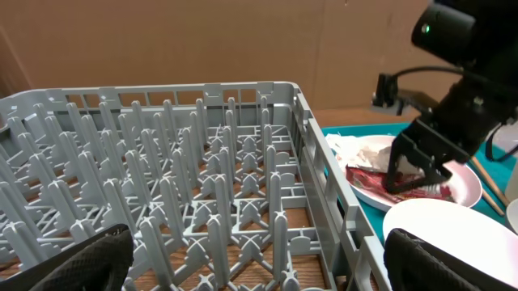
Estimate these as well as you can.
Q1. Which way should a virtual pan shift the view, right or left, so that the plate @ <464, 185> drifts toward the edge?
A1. left

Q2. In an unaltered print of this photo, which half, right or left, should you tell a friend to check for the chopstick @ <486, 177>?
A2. right

